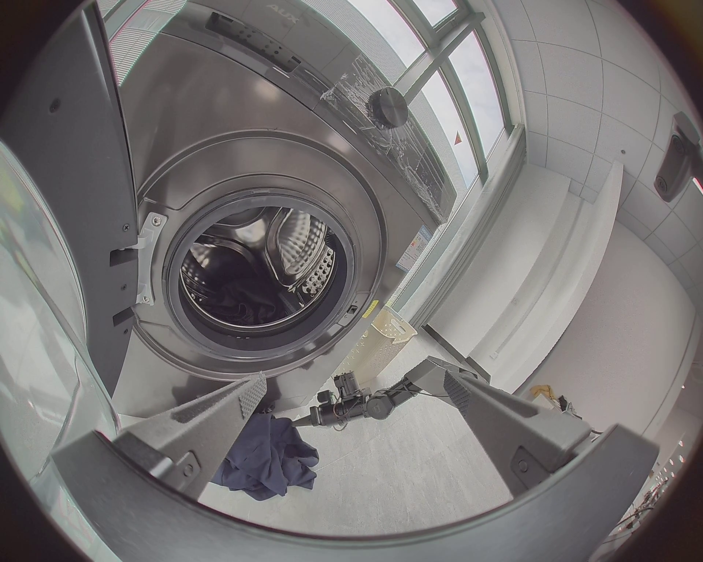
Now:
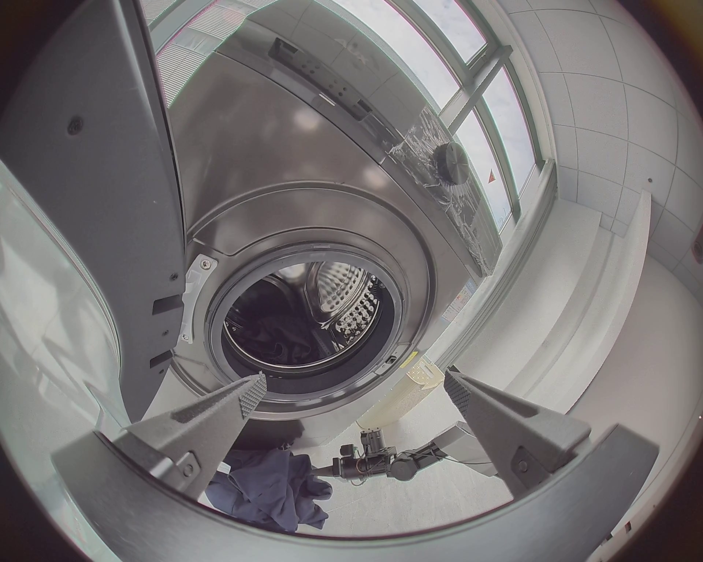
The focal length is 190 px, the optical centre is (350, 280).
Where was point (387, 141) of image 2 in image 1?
[318, 89]
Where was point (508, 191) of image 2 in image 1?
[475, 153]
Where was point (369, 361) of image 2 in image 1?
[330, 311]
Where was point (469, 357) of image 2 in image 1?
[441, 315]
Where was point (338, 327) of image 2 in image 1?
[305, 288]
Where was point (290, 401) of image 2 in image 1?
[259, 359]
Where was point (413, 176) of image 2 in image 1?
[347, 119]
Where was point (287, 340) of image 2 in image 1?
[251, 302]
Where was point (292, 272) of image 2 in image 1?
[252, 237]
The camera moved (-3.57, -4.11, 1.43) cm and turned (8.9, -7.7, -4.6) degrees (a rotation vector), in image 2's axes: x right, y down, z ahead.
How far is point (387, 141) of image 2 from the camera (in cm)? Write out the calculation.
In image 1: (318, 89)
Lens distortion: too large to triangulate
Depth by eye ≈ 17.3 cm
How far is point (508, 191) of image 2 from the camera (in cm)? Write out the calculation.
In image 1: (475, 153)
Lens distortion: too large to triangulate
Depth by eye ≈ 143.8 cm
